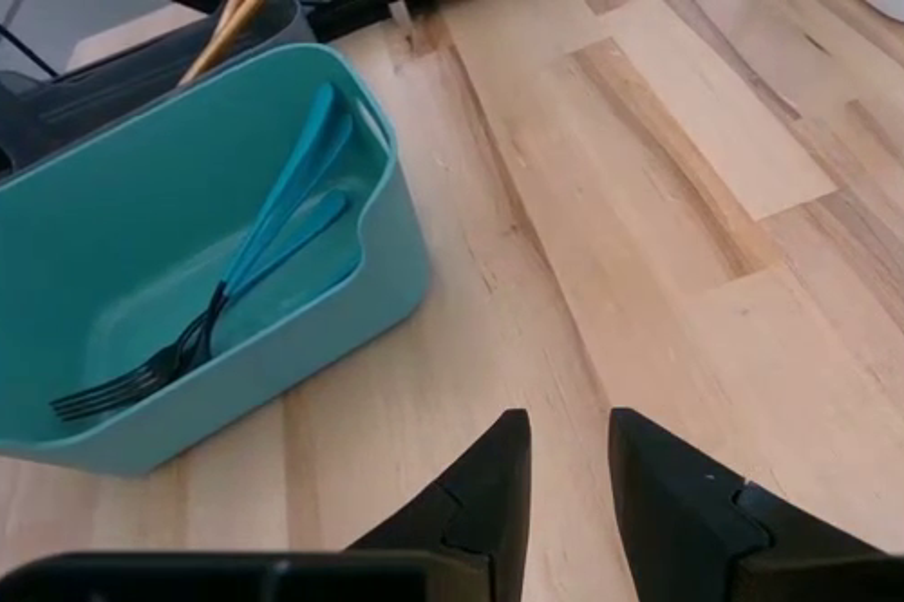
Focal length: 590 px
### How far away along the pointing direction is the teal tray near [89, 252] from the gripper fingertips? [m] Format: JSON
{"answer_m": 0.199}

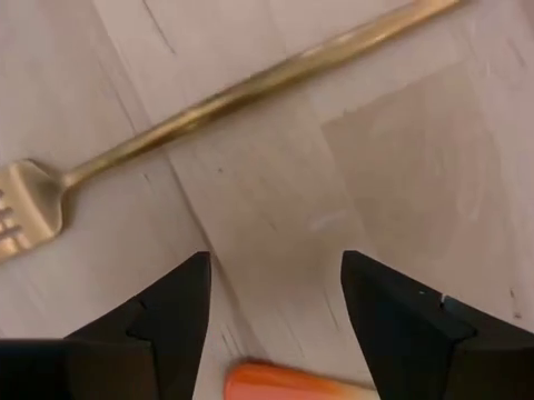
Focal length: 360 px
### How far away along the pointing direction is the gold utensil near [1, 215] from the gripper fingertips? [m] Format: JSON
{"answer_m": 0.008}

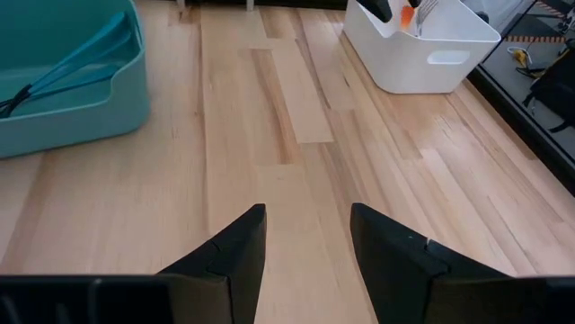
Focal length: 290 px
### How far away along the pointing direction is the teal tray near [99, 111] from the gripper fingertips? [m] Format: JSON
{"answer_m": 0.140}

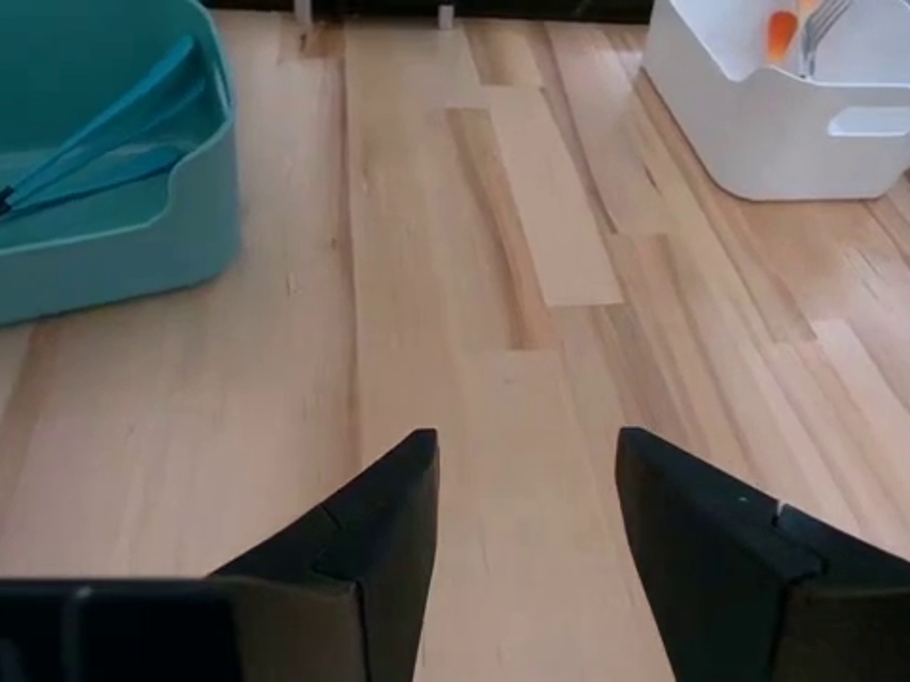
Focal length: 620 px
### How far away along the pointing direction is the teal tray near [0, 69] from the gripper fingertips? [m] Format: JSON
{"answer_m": 0.223}

